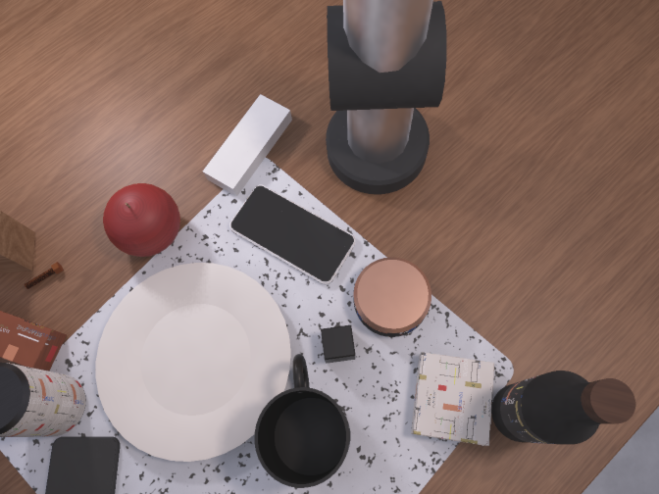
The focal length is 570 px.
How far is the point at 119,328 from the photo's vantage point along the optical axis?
640 mm

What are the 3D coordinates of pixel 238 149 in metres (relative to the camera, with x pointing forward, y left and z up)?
(0.692, 0.111, 0.119)

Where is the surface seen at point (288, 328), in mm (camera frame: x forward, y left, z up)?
(644, 46, -93)

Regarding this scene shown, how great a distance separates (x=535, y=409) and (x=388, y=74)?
310 mm

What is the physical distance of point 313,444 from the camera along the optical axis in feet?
1.970

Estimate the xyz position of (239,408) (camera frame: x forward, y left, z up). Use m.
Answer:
(0.610, 0.097, -0.173)

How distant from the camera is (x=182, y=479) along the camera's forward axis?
59.9 centimetres

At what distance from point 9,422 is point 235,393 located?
8.49 inches

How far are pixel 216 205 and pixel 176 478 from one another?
1.024 ft

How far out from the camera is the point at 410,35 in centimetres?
45.7

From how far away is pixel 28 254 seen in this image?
26.60 inches

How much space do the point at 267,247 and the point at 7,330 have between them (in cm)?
29.7

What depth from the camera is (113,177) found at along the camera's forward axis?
0.714m

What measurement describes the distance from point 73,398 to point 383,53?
465 millimetres

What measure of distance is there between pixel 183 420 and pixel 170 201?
242mm

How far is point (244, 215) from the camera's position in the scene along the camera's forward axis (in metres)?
0.681

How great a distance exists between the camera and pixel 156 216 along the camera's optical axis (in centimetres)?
61.9

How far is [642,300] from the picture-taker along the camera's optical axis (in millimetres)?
638
